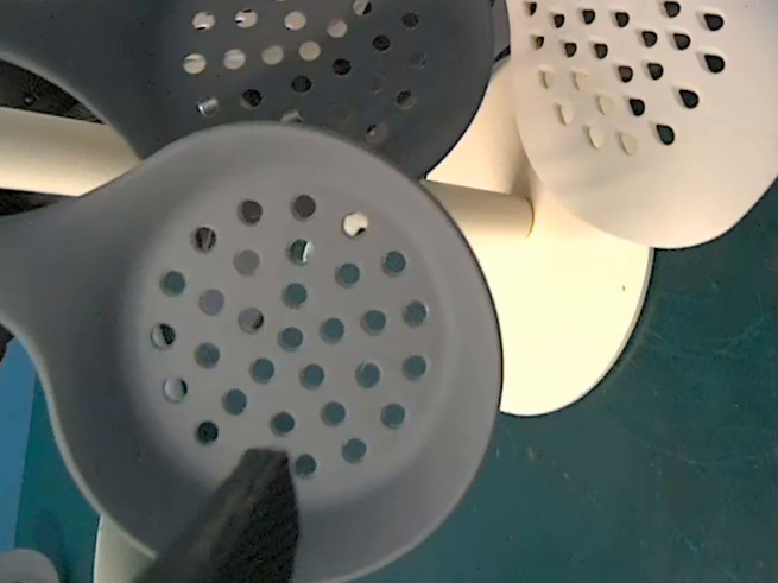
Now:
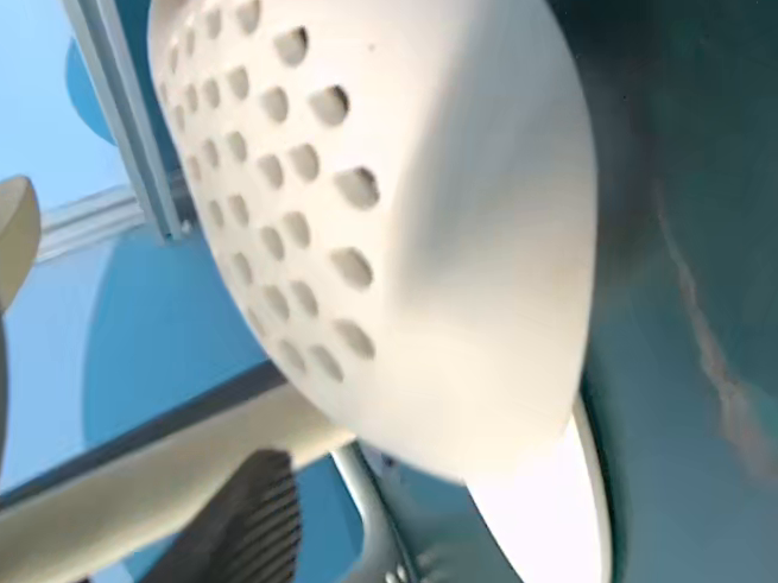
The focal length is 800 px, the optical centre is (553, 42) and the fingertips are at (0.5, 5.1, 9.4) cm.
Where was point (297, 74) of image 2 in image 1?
[693, 0]
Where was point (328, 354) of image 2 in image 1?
[631, 139]
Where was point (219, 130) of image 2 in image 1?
[605, 6]
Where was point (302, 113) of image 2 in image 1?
[688, 18]
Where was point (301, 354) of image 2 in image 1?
[606, 135]
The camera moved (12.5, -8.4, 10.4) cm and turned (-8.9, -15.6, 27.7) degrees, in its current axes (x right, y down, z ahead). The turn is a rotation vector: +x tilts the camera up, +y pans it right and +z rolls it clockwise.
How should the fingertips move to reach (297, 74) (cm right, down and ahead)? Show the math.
Match in image 1: (693, 0)
Lens distortion: small
Without the rotation = (693, 0) rotated by (8.9, 15.6, -27.7) degrees = (861, -255)
Disparity in x = 861 − 297 = 564 px
Pixels from centre = 861 − 553 = 308 px
Depth = (focal length × move right − pixels from centre × move ahead) / disparity = (800 × 12.5 − 308 × 10.4) / 564 = (10000 − 3203.2) / 564 = 6796.8 / 564 = 12.1 cm
Right of the camera = (x − centre x) × depth / focal length = (297 − 553) × 12.1 / 800 = -3.9 cm
Down from the camera = (y − centre y) × depth / focal length = (74 − 42) × 12.1 / 800 = 0.5 cm
Offset = (right, down, depth) − fingertips = (-3.9, 0.5, 12.1) − (0.5, 5.1, 9.4) = (-4.4, -4.6, 2.7) cm
Between the fingers? no
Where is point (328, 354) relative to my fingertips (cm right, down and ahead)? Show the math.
Match in image 1: (631, 139)
Lens distortion: small
Without the rotation = (631, 139) rotated by (8.9, 15.6, -27.7) degrees = (863, -84)
Disparity in x = 863 − 328 = 535 px
Pixels from centre = 863 − 553 = 310 px
Depth = (focal length × move right − pixels from centre × move ahead) / disparity = (800 × 12.5 − 310 × 10.4) / 535 = (10000 − 3224) / 535 = 6776 / 535 = 12.7 cm
Right of the camera ≈ -3.6 cm
Down from the camera ≈ 4.6 cm
Offset = (right, down, depth) − fingertips = (-3.6, 4.6, 12.7) − (0.5, 5.1, 9.4) = (-4.1, -0.5, 3.3) cm
Between the fingers? no
